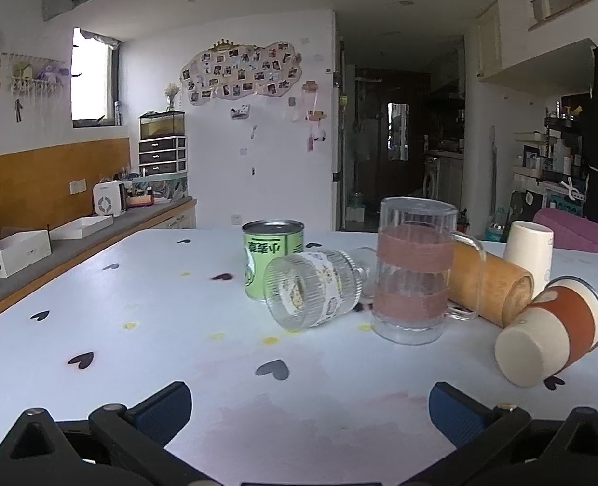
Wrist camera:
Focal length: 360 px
farther from viewpoint the white table at (167, 326) vs point (29, 303) ... point (29, 303)
brown sleeve position in the image ... (575, 320)
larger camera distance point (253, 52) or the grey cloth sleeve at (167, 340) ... no grey cloth sleeve in view
point (281, 209) ↔ point (388, 335) distance ... 236 centimetres
wooden cup pixel ... (490, 287)
